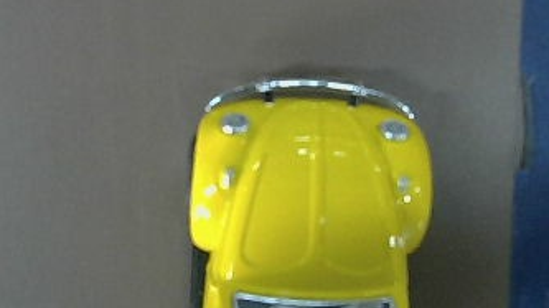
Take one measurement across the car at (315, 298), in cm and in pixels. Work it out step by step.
True size: about 3.9 cm
Edge pixels: (198, 298), (408, 298)
Apparent size = 408 - 198 = 210 px
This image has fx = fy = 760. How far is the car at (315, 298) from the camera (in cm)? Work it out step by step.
Depth = focal length * true size / apparent size = 760 * 3.9 / 210 = 14.1 cm
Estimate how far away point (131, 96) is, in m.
0.17
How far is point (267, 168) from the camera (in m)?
0.14
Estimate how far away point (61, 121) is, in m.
0.17
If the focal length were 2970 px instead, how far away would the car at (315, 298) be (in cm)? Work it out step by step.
Depth = focal length * true size / apparent size = 2970 * 3.9 / 210 = 55.2 cm
